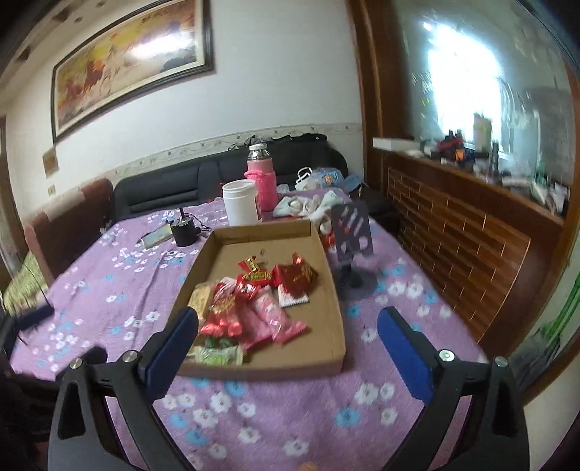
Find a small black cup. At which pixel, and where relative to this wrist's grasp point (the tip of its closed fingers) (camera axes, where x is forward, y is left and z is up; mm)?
[184, 232], offset (349, 242, 64)

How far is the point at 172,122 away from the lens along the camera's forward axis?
4.693 feet

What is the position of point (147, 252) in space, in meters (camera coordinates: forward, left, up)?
(0.484, 0.356, -0.023)

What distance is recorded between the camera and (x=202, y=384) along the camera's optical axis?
7.89 inches

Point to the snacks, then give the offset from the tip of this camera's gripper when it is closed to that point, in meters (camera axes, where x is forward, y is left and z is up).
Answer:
(251,293), offset (0.158, 0.049, -0.030)

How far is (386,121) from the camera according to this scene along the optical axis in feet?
3.83

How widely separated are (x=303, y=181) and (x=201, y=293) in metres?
1.22

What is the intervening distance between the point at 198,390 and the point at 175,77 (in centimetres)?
195.3

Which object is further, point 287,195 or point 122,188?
point 122,188

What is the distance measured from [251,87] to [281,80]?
9.37 inches

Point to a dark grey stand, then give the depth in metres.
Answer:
[353, 250], 0.298 metres

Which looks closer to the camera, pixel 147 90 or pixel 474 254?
pixel 474 254

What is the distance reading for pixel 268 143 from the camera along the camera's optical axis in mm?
1525

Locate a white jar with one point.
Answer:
(241, 201)

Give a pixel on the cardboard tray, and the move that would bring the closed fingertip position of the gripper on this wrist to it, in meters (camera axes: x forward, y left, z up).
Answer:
[328,275], offset (0.171, -0.053, -0.007)

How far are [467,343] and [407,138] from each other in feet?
4.66

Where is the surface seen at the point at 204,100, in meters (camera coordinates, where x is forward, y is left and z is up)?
(1.397, 0.654, 1.124)

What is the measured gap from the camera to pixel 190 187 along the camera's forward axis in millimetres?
1455

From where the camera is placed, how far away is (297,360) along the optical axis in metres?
0.22

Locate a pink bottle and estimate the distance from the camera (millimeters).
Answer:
(262, 181), 569 millimeters

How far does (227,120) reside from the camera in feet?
4.94

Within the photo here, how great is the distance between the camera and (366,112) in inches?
52.98

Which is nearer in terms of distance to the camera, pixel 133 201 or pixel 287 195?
pixel 287 195
